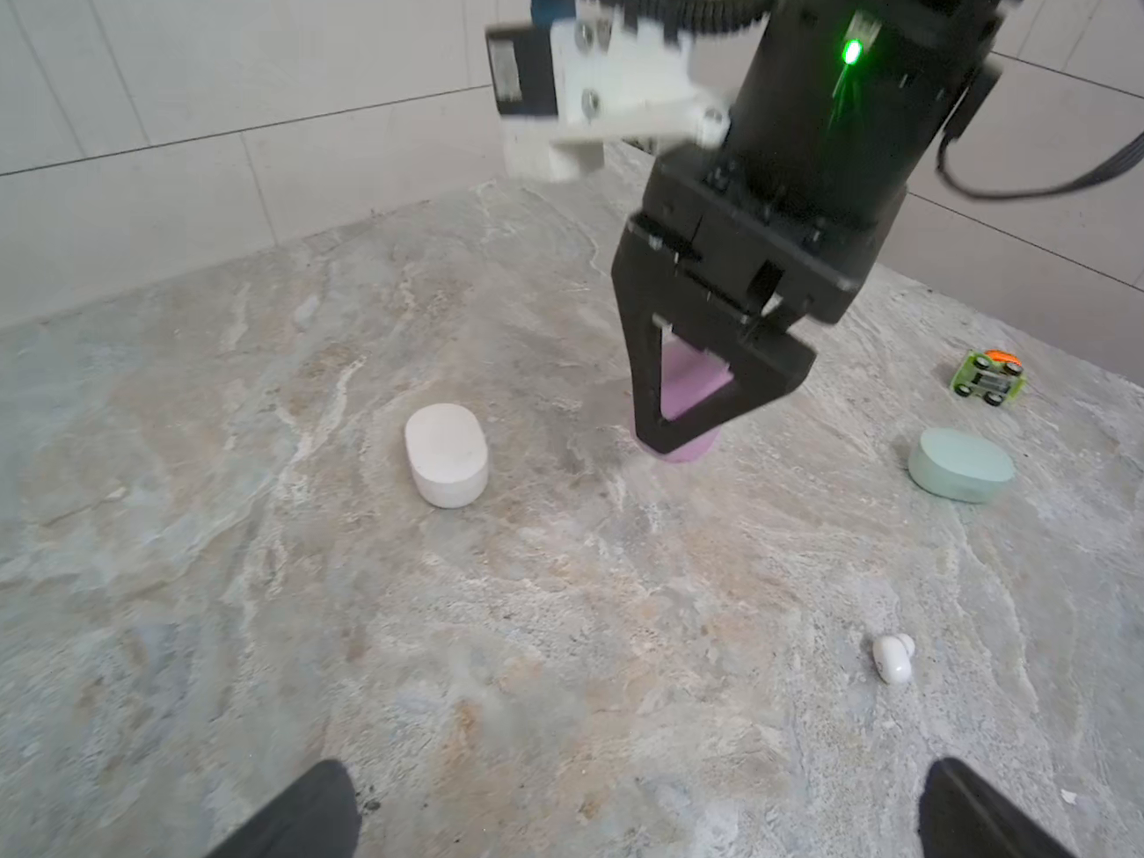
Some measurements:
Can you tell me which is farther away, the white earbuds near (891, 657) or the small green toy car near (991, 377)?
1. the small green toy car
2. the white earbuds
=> 1
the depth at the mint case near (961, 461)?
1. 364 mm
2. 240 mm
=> 1
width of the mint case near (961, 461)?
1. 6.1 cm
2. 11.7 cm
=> 1
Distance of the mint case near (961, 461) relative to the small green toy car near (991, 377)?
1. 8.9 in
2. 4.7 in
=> 2
